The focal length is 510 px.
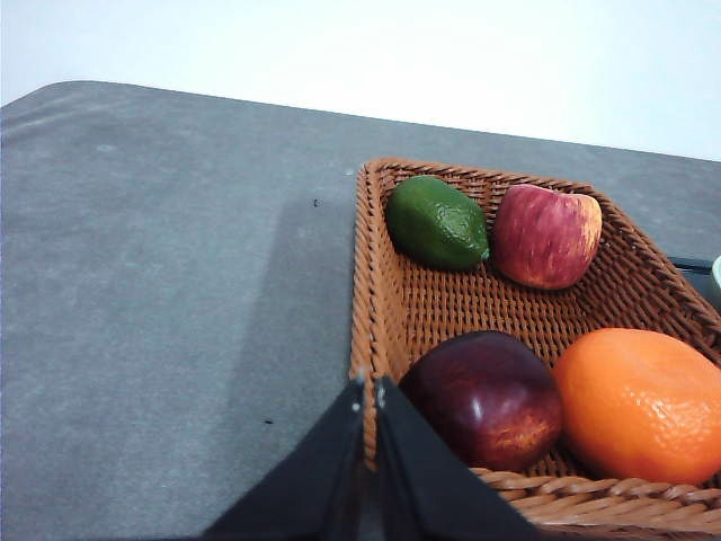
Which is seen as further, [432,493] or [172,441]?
[172,441]

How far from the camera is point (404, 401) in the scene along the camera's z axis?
111 millimetres

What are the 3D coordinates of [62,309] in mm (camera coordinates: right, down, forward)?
(-184, 23, 304)

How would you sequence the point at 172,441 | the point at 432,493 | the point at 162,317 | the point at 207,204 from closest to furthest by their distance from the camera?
the point at 432,493 < the point at 172,441 < the point at 162,317 < the point at 207,204

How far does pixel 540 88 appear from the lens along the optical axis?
27.21 inches

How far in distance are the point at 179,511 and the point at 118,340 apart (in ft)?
0.38

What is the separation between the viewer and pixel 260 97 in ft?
2.26

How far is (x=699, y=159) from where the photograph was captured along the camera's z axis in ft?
2.49

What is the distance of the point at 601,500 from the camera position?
168 mm

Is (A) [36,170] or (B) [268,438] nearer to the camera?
(B) [268,438]

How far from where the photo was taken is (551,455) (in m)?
0.25

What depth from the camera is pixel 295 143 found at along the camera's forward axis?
23.16 inches

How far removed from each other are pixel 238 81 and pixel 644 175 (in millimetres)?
543

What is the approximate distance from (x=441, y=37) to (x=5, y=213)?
1.692 ft

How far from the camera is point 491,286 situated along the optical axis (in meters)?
0.37

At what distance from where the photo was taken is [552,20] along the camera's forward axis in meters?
0.64

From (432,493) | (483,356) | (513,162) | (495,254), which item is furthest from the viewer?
(513,162)

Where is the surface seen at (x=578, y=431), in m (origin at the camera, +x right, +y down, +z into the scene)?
(0.088, 0.070, 0.223)

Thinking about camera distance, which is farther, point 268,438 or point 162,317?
point 162,317

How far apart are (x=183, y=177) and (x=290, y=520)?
1.473 feet

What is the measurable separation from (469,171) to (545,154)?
1.050 feet

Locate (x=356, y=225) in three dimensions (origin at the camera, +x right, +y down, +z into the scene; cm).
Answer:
(-1.1, -2.6, 30.7)

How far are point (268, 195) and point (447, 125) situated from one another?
348mm
